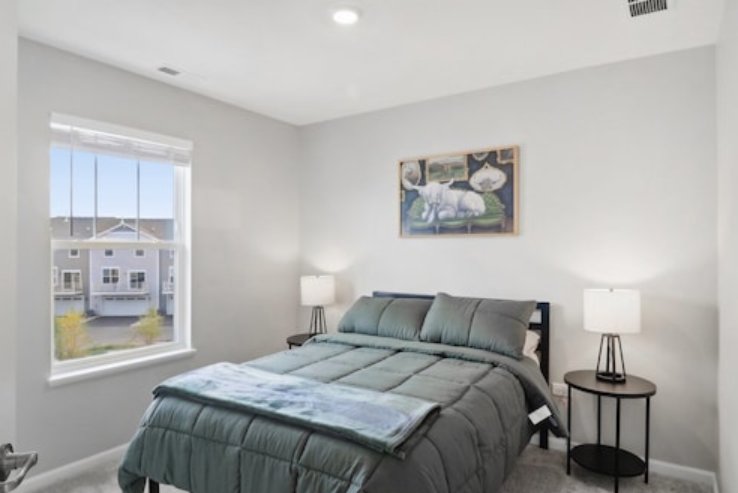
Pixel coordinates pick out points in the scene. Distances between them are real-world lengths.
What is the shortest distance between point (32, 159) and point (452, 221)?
284 cm

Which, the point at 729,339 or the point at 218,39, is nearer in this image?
the point at 729,339

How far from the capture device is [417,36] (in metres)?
2.71

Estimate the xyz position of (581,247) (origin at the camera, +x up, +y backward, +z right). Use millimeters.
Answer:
(-13, -3213, 1469)

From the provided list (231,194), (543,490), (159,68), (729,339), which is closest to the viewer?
(729,339)

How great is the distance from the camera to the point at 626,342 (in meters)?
3.03

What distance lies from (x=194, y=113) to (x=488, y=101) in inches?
89.6

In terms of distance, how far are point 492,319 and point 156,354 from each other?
2446 mm

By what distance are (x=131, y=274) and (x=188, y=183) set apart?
2.66 ft

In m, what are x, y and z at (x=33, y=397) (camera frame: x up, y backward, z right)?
(-0.89, -2.69, -1.97)

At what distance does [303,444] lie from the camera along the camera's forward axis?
178cm

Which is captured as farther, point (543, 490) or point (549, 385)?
point (549, 385)

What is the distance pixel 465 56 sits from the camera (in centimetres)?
299

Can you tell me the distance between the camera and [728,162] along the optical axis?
7.38ft

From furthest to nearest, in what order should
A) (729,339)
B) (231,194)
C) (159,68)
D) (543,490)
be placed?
1. (231,194)
2. (159,68)
3. (543,490)
4. (729,339)

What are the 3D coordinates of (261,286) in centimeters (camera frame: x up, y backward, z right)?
(-37, -419, -97)

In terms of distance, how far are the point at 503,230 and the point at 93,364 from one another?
3026 millimetres

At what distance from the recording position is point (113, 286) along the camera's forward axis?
3217mm

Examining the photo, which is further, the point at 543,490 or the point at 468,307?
the point at 468,307

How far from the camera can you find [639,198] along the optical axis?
302 cm

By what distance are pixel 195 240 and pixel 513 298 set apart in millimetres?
2477

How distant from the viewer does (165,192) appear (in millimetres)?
3514

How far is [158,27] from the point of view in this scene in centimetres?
260
